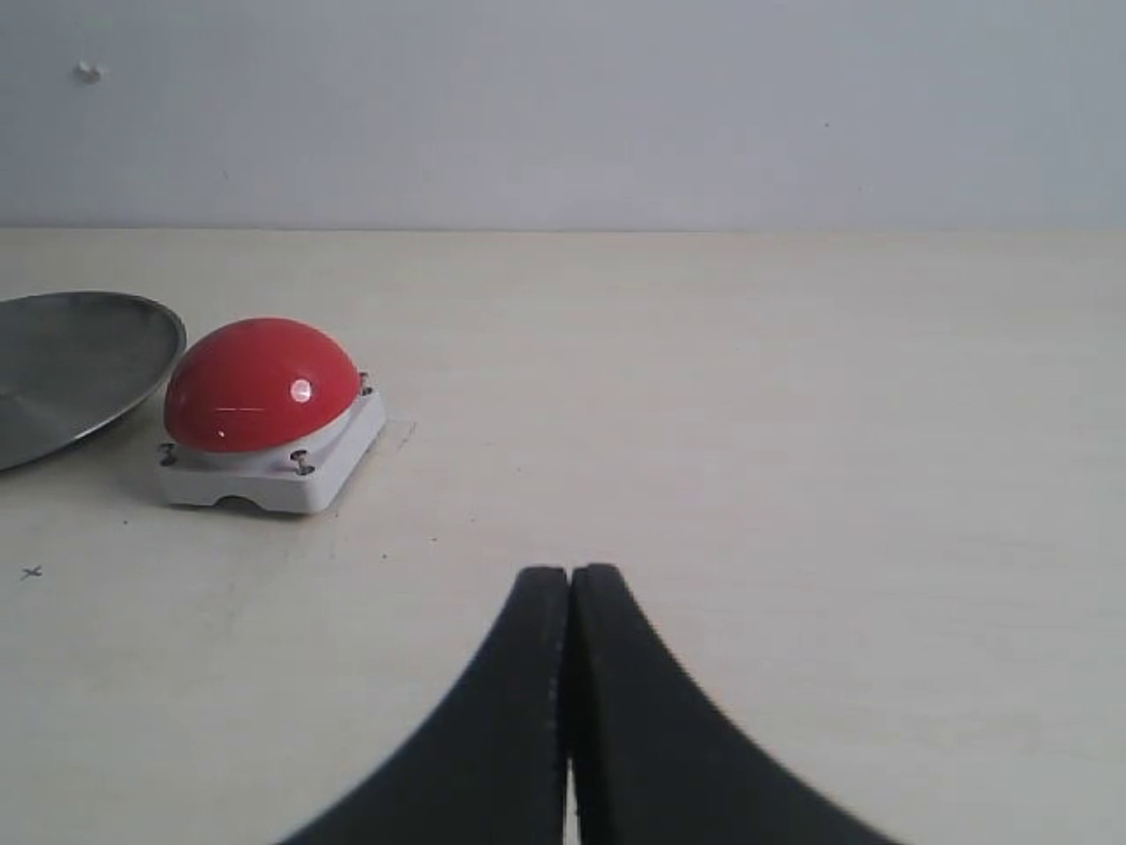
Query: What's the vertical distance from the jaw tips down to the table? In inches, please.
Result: 6.9 in
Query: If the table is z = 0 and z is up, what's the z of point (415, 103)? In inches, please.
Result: 3.9 in
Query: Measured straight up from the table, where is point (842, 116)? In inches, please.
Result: 3.4 in
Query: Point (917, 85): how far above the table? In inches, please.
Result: 4.3 in
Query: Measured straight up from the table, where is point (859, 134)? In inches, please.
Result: 2.9 in
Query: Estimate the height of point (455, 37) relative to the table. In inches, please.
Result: 5.7 in
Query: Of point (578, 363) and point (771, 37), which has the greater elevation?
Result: point (771, 37)
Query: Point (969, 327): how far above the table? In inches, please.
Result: 0.0 in
